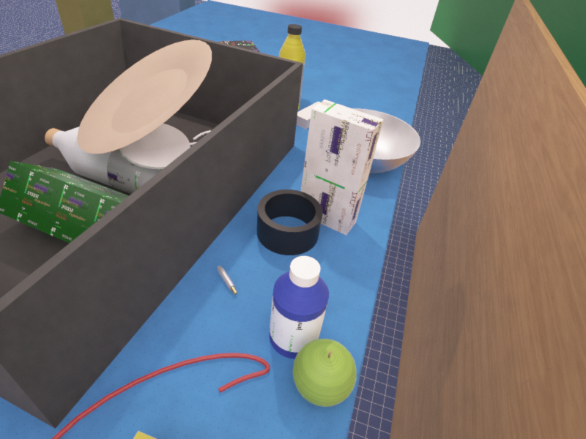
- camera-to-plate near (144, 96) distance: 584 mm.
- camera range to the spot at pixel (9, 370): 297 mm.
- the spot at pixel (135, 139) depth from viewpoint: 490 mm.
- camera depth of the coaster near (157, 148): 561 mm.
- depth reading for the box near (339, 161): 540 mm.
